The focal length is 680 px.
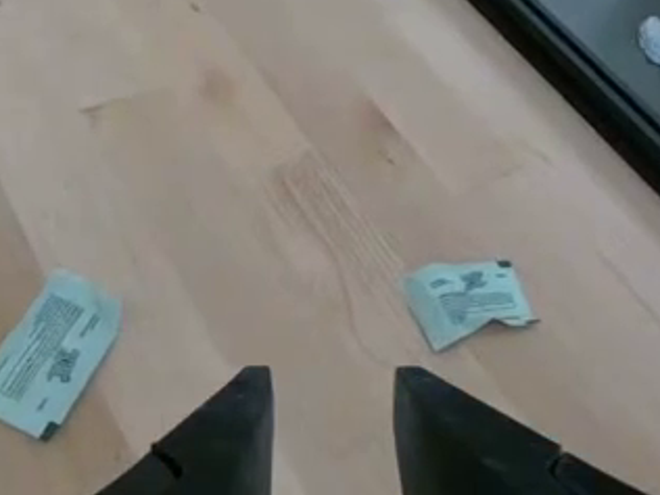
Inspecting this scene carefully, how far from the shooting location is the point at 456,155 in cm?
35.4

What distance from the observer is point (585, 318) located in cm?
31.5

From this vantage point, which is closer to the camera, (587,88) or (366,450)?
(366,450)

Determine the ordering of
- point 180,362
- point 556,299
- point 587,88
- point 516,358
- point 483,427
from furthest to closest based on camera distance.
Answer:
point 587,88 > point 556,299 > point 516,358 > point 180,362 > point 483,427

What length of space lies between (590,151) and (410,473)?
32.6 centimetres

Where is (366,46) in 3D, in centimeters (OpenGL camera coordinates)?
(1.9, 11.1, -38.6)

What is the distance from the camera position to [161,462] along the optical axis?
0.230 ft

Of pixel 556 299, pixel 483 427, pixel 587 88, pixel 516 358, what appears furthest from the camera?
pixel 587 88

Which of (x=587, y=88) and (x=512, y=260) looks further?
(x=587, y=88)

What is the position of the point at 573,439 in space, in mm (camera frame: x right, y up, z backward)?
(96, -77, -278)

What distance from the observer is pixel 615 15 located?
2.230 metres

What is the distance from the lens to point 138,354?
0.810 ft

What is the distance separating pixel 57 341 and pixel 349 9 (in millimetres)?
260

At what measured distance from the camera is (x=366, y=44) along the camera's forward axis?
0.387 metres

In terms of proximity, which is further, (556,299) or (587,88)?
(587,88)

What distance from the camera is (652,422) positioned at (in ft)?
0.960

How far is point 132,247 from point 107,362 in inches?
2.06

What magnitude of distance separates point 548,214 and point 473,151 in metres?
0.049

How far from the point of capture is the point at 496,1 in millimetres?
425

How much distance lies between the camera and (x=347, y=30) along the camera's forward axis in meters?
0.390

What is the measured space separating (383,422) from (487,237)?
11.3 centimetres

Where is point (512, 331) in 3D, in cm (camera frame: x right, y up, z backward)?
(7.8, -3.6, -30.0)

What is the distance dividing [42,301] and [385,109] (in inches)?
7.85
